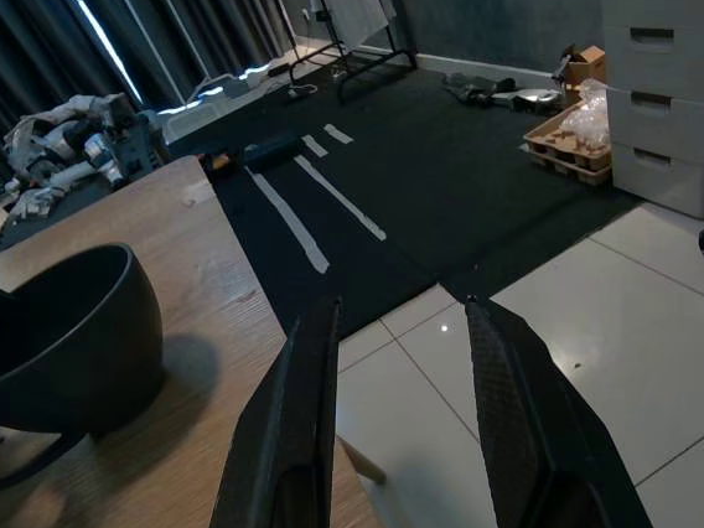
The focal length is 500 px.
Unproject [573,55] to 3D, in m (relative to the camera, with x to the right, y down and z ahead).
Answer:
(0.661, -0.624, 1.478)

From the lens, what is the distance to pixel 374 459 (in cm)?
94.6

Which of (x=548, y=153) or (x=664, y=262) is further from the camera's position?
(x=548, y=153)

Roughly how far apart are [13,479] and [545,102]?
172.2cm

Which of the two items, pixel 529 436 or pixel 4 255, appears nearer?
pixel 529 436

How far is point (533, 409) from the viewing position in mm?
72

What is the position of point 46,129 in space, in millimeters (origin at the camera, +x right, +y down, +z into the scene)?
(-955, -421, 1540)

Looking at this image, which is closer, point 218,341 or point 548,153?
point 218,341

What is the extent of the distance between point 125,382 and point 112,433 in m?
0.032

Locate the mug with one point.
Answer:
(55, 334)

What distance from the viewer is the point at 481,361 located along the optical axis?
9.3 cm

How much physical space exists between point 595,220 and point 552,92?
2.105ft

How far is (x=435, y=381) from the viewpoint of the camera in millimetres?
1031

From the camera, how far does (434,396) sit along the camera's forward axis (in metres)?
1.004

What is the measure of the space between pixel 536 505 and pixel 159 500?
0.632 feet

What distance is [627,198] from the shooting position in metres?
1.235

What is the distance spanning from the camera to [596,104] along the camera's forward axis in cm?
137.9

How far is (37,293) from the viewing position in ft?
0.919
